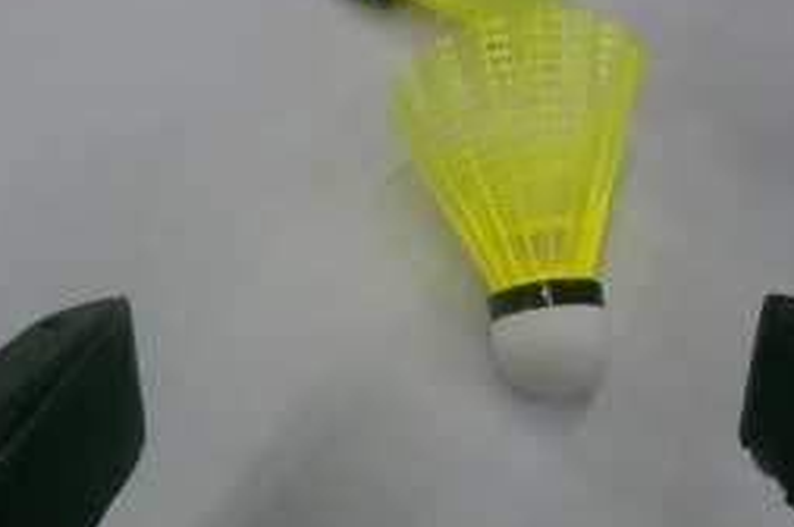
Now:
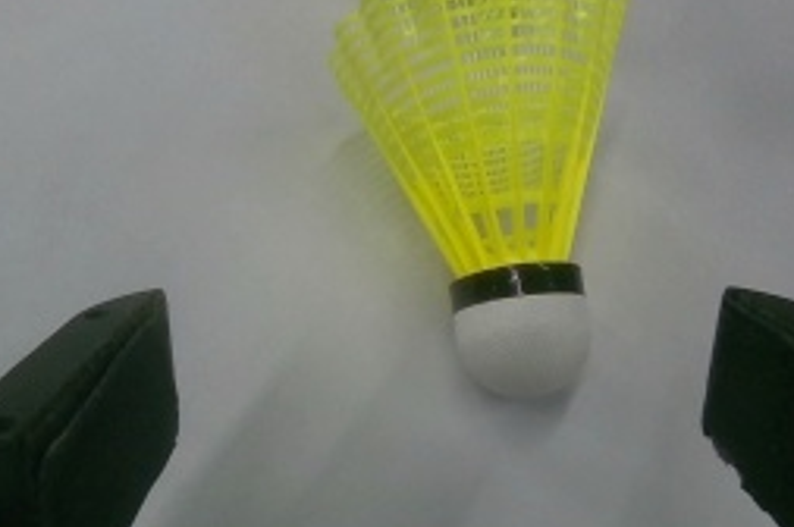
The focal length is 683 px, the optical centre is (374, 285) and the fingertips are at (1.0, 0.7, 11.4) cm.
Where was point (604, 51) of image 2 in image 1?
[622, 101]
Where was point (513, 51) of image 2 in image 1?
[545, 101]
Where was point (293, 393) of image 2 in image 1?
[333, 397]
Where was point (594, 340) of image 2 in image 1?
[614, 346]
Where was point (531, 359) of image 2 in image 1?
[559, 361]
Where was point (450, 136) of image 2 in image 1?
[491, 171]
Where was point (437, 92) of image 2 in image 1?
[481, 134]
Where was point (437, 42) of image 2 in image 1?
[482, 92]
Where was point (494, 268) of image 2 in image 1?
[527, 283]
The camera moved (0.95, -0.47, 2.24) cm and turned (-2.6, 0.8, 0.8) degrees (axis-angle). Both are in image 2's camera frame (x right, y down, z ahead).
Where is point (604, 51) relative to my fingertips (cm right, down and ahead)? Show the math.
Match in image 1: (622, 101)
Lens distortion: small, but there's too little parallax to triangulate reliably
Depth by eye ≈ 13.6 cm
Right of the camera = (x − centre x) × depth ÷ focal length = (604 − 374) × 13.6 ÷ 683 = 4.6 cm
Down from the camera = (y − centre y) × depth ÷ focal length = (51 − 285) × 13.6 ÷ 683 = -4.7 cm
From the fingertips = (right, down, depth) − fingertips = (4.6, -4.7, 13.6) − (1.0, 0.7, 11.4) = (3.6, -5.4, 2.2) cm
Between the fingers? no
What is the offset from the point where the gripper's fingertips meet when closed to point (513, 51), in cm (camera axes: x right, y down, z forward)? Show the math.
Match in image 1: (545, 101)
Lens distortion: small
Corrected for the turn = (545, 101) rotated by (2.6, -0.8, -0.8) degrees = (534, 66)
Disparity in x = 534 − 513 = 21 px
Pixels from centre = 534 − 374 = 160 px
Depth = (focal length × move right − pixels from centre × move ahead) ÷ disparity = (683 × 0.95 − 160 × 2.24) ÷ 21 = (648.85 − 358.4) ÷ 21 = 290.45 ÷ 21 = 13.8 cm
Right of the camera = (x − centre x) × depth ÷ focal length = (513 − 374) × 13.8 ÷ 683 = 2.8 cm
Down from the camera = (y − centre y) × depth ÷ focal length = (51 − 285) × 13.8 ÷ 683 = -4.7 cm
From the fingertips = (right, down, depth) − fingertips = (2.8, -4.7, 13.8) − (1.0, 0.7, 11.4) = (1.8, -5.4, 2.4) cm
Between the fingers? no
